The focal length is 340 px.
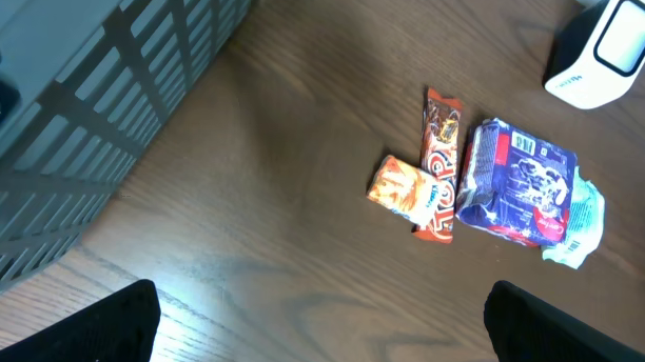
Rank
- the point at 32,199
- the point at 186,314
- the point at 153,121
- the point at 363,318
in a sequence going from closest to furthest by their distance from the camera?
the point at 32,199, the point at 153,121, the point at 186,314, the point at 363,318

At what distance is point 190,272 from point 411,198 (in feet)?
0.79

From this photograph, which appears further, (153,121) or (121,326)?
(153,121)

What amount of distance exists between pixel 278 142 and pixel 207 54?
11.3 cm

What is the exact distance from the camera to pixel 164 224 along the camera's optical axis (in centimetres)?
33.7

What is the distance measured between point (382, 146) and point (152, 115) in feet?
0.81

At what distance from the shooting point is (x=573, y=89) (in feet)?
1.50

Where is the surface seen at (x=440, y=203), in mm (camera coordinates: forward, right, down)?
(394, 135, 26)

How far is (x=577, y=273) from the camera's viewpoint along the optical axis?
1.523 ft

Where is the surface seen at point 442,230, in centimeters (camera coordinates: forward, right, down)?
(39.9, 13.9, 5.8)

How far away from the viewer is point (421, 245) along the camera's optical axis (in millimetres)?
408

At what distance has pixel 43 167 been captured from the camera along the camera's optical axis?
162 millimetres

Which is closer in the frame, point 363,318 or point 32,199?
point 32,199

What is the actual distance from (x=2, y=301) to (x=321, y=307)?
0.29 metres

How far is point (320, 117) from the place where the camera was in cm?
39.0

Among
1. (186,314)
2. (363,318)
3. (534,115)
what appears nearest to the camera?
(186,314)

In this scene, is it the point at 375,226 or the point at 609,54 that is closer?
the point at 375,226

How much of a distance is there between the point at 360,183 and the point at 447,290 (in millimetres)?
168

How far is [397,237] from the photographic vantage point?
1.316 ft

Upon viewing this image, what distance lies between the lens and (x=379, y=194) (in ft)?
1.23

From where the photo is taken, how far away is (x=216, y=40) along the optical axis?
0.31 metres

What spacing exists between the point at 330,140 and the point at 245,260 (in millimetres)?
160

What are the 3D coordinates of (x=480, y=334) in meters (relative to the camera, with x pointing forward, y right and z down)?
(0.417, 0.193, 0.187)
